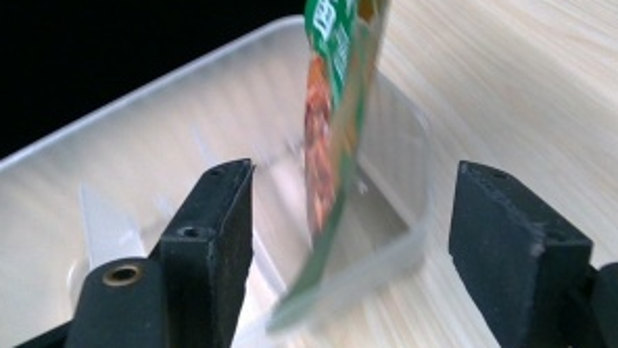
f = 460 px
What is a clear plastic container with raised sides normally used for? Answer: Holding or storing things
Check whether the distance from the camera to the spot at (305,36) exceeds 10 centimeters. Answer in JSON. Answer: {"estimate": true}
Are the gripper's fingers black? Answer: Yes, the gripper's fingers are black.
Let me check the distance from the spot at (305,36) to the bin @ (24,182). Report lengths in centimeters. Answer in JSON. Answer: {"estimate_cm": 18.6}
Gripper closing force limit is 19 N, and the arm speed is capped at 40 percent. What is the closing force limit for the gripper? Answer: 19 N
depth from camera for the spot at (268,251)
Report lengths in centimeters. Answer in JSON. Answer: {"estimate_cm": 28.8}
More than 60 centimeters between the camera and the bin @ (24,182)? Answer in JSON. Answer: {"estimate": false}
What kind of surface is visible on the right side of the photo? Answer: It is a pale surface with a light wood grain.
